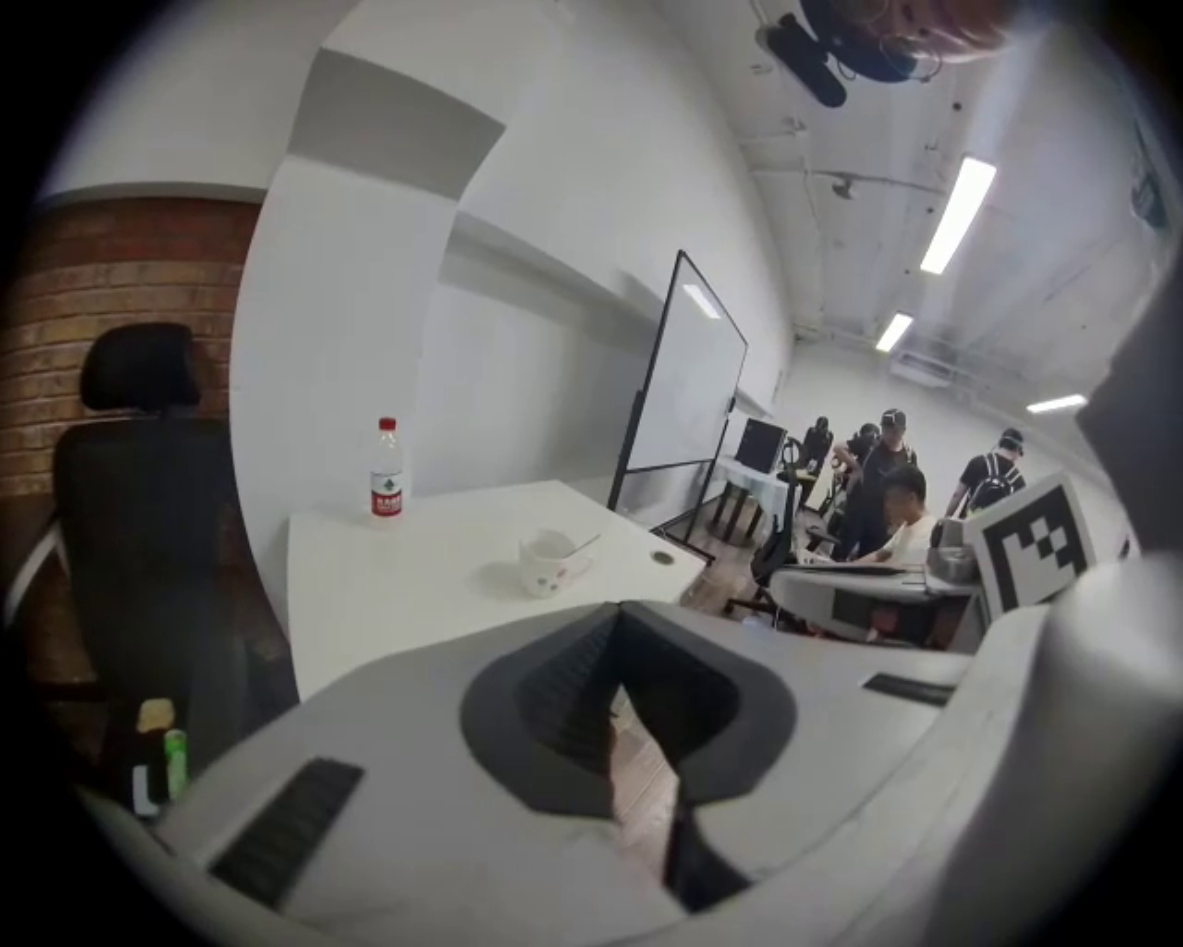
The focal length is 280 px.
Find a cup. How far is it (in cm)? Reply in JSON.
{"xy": [551, 561], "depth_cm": 43.6}
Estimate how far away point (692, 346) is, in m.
1.16
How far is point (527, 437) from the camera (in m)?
1.07
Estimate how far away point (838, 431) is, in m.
3.53
